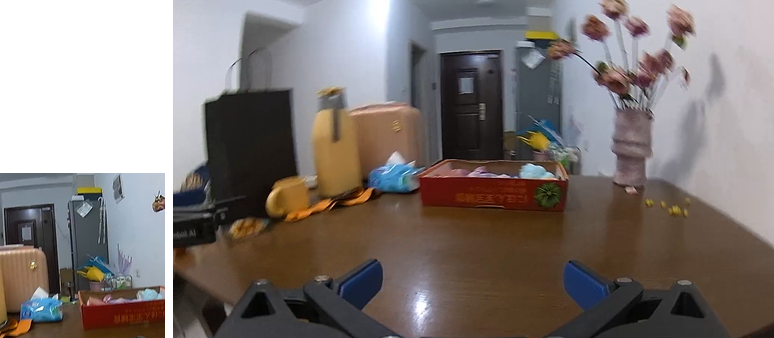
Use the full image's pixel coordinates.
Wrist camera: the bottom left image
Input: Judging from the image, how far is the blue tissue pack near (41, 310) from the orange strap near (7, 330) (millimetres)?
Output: distance from the blue tissue pack near (41, 310) to the orange strap near (7, 330) is roughly 129 mm
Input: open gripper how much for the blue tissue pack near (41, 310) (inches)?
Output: The physical width of the blue tissue pack near (41, 310) comes out to 3.2 in.
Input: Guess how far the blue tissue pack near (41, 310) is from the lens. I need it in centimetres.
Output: The blue tissue pack near (41, 310) is at a depth of 70.5 cm.
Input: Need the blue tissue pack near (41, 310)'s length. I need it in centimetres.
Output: The object referred to as the blue tissue pack near (41, 310) is roughly 13.3 cm long.
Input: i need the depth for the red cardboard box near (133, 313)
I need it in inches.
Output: The red cardboard box near (133, 313) is at a depth of 23.7 in.
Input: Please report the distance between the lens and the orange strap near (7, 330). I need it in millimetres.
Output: The estimated depth of the orange strap near (7, 330) from the camera is 637 mm.
